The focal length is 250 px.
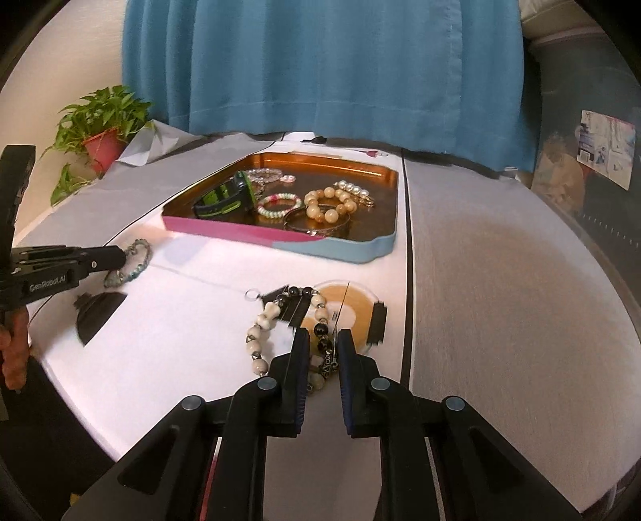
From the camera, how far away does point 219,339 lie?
13.0cm

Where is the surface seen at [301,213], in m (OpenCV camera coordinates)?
(-0.021, -0.059, 0.249)

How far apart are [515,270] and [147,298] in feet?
1.049

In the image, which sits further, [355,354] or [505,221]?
[505,221]

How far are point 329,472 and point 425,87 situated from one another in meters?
0.570

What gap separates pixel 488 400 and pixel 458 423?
73mm

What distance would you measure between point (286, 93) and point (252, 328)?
625 millimetres

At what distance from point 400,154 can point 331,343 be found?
54.1 cm

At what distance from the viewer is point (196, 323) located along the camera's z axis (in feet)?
0.449

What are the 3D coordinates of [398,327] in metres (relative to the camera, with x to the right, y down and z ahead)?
(0.046, 0.034, 0.141)

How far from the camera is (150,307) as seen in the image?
14.3 cm

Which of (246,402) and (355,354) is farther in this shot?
(355,354)

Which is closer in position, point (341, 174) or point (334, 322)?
point (334, 322)

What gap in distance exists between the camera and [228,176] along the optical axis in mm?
337

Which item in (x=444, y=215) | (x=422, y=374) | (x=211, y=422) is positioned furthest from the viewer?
(x=444, y=215)

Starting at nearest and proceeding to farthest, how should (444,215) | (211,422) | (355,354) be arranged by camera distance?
(211,422) → (355,354) → (444,215)

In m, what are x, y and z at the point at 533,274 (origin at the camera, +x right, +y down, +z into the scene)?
(0.215, 0.003, 0.182)

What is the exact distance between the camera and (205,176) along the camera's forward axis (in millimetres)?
371

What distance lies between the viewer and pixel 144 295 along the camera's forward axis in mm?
151

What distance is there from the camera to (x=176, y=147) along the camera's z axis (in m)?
0.559

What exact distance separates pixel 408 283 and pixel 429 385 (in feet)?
0.265

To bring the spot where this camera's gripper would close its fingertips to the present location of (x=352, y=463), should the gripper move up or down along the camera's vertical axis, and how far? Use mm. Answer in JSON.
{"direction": "down", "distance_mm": 45}

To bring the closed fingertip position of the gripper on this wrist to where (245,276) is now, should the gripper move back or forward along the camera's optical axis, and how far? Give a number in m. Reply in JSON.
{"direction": "forward", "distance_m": 0.043}

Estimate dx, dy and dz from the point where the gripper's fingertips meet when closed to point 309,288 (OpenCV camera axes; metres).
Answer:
(-0.009, -0.025, 0.036)

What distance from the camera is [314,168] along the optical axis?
1.265ft

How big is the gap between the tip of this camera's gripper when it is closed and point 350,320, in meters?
0.024

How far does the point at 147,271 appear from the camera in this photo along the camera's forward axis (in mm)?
173
